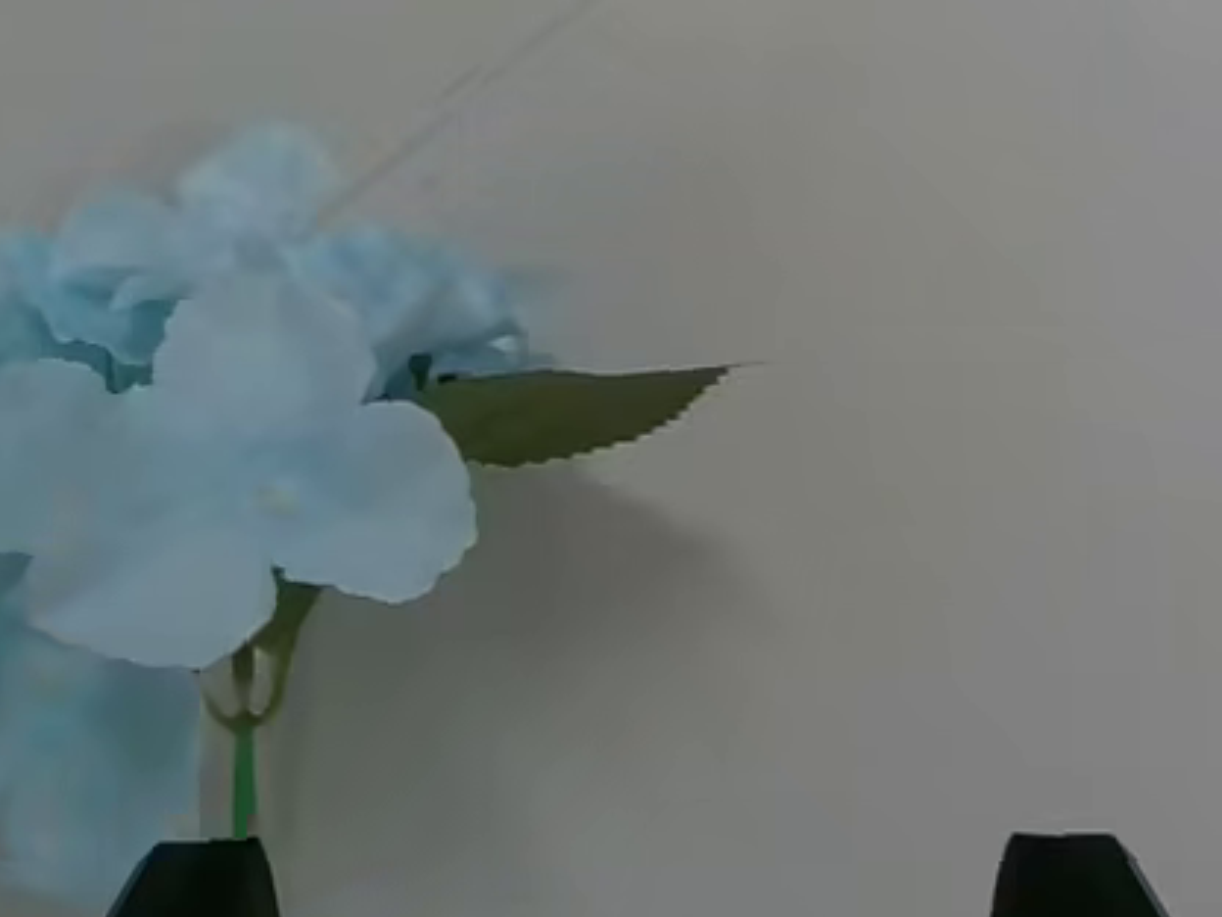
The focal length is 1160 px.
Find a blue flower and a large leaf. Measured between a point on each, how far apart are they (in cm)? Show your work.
Blue flower: at (254, 430), depth ≈ 17.7 cm
Large leaf: at (533, 418), depth ≈ 20.5 cm
Offset across the image ≈ 4.1 cm
Depth offset = 20.5 - 17.7 = 2.8 cm
Straight-line distance = √(offset across the image² + depth offset²) = √(4.1² + 2.8²) = 5.0 cm
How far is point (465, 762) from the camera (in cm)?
25.3
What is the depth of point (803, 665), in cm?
24.9
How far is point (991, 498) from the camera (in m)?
0.25
